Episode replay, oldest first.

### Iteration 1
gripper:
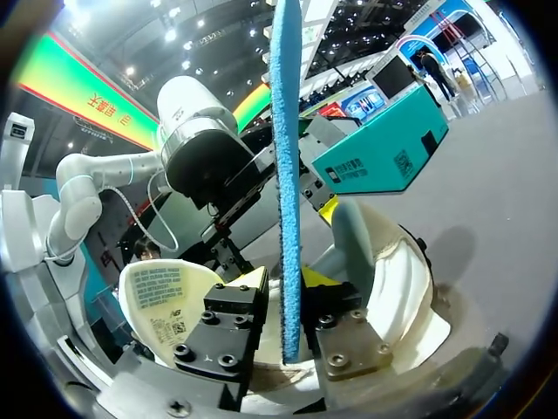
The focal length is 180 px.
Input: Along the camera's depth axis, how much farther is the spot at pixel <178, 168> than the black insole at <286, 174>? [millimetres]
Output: That's about 56 mm.
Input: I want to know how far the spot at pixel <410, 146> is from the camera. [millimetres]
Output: 297 mm or so.

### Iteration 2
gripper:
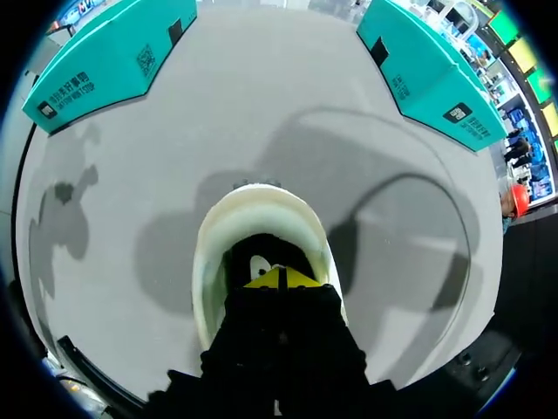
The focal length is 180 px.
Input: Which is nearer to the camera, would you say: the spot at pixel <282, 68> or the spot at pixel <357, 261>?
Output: Closer: the spot at pixel <357, 261>
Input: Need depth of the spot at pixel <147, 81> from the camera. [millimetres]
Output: Somewhere near 168 mm.

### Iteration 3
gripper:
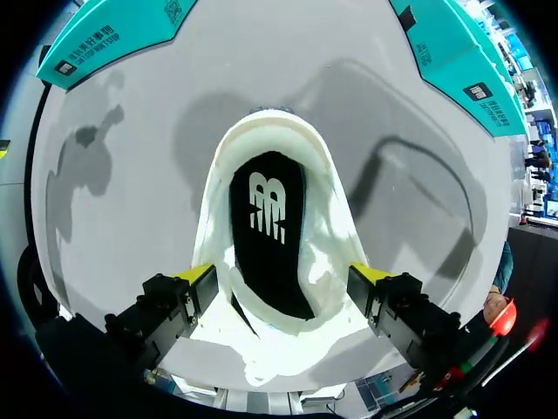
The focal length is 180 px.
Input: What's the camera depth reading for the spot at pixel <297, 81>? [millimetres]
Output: The spot at pixel <297, 81> sits about 180 mm away.

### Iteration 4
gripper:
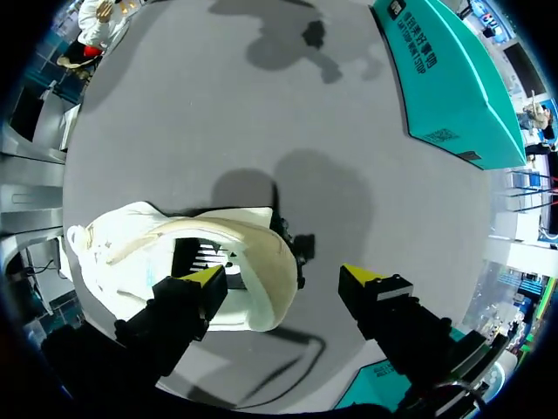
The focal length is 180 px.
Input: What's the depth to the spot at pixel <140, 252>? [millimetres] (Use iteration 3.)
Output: I'd estimate 181 mm.
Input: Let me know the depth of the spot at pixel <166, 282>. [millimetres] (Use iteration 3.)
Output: Somewhere near 67 mm.
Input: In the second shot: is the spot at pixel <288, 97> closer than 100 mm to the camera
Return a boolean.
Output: false
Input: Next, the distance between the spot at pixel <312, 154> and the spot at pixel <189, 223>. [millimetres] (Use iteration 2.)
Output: ~144 mm
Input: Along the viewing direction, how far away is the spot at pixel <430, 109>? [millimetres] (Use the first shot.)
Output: About 310 mm from the camera.
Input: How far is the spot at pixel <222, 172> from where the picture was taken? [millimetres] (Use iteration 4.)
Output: Estimated at 189 mm.
